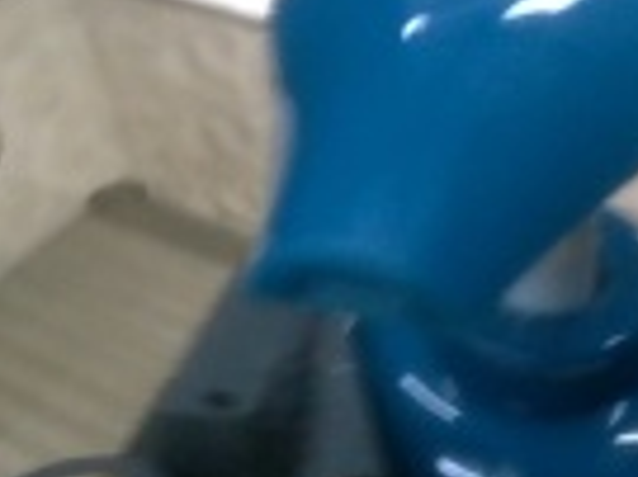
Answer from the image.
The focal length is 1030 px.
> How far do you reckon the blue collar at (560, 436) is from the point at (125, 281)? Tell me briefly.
As the crow flies, the blue collar at (560, 436) to the point at (125, 281) is 247 mm.
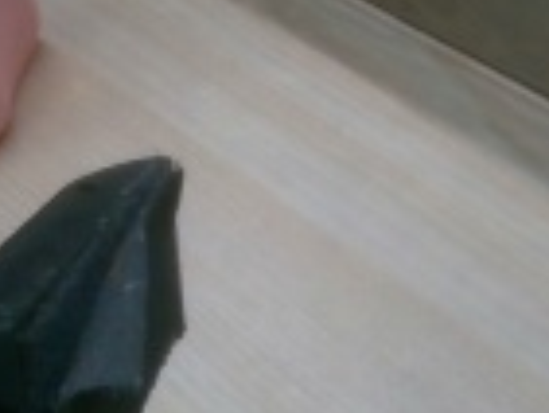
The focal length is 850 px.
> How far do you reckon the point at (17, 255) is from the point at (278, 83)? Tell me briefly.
As the crow flies, the point at (17, 255) to the point at (278, 83) is 176 mm.
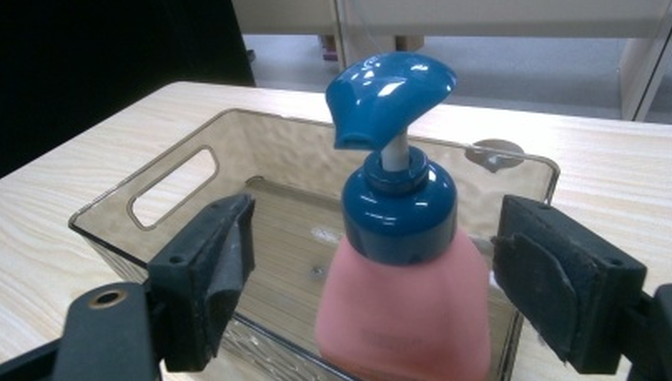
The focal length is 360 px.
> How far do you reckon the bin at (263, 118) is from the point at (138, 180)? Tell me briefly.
As the crow flies, the bin at (263, 118) to the point at (138, 180) is 106 mm.
